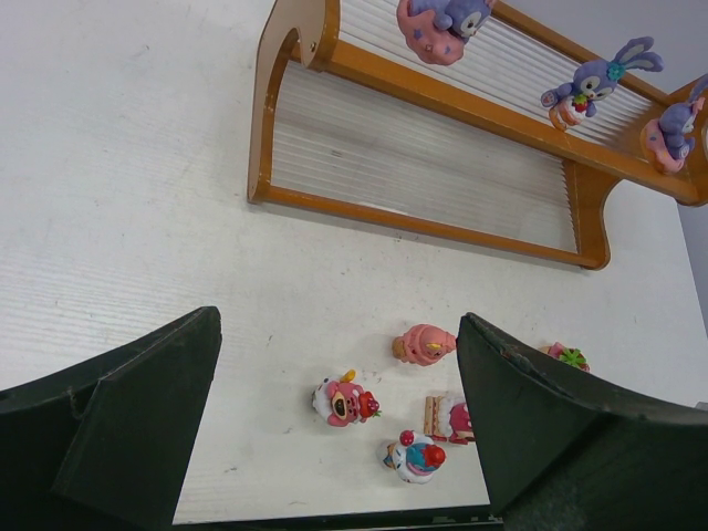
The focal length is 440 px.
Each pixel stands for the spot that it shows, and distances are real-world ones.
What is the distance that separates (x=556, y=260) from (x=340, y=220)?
1.033 ft

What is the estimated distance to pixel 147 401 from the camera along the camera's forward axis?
98 millimetres

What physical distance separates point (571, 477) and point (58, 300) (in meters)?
0.345

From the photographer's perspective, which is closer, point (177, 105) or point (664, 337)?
point (177, 105)

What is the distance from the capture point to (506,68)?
395 mm

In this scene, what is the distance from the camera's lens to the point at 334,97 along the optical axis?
48.0 cm

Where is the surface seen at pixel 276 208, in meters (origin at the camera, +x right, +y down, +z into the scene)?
(-0.071, -0.058, 0.412)

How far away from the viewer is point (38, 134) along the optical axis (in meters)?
0.333

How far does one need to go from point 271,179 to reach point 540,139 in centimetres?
24.6

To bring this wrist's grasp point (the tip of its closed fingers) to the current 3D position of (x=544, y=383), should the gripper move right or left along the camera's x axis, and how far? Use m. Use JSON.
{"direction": "right", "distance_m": 0.043}

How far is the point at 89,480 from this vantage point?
0.251 ft

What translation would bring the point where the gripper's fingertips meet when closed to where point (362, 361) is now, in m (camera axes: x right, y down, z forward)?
(0.016, 0.069, 0.263)

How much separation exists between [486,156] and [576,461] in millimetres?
558

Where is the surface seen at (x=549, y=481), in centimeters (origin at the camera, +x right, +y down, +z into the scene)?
(3.7, 3.9, 8.0)

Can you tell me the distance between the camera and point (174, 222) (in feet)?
1.195

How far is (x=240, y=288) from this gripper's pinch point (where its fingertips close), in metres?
0.244

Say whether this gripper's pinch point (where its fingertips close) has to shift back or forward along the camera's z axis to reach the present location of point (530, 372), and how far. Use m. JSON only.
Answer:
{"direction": "back", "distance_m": 0.058}

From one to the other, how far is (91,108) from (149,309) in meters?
0.175

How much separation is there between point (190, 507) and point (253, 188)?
0.840 feet

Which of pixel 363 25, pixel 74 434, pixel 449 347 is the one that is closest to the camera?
pixel 74 434

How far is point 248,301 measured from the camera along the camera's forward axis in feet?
1.234

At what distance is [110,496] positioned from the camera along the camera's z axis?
83 millimetres

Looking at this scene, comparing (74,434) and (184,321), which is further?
(184,321)

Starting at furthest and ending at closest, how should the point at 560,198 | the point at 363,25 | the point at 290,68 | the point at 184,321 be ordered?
the point at 560,198 > the point at 290,68 > the point at 363,25 > the point at 184,321

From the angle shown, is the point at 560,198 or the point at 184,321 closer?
the point at 184,321

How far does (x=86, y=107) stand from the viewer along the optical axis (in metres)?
0.355

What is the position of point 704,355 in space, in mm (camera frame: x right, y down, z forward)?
(586, 142, 714)
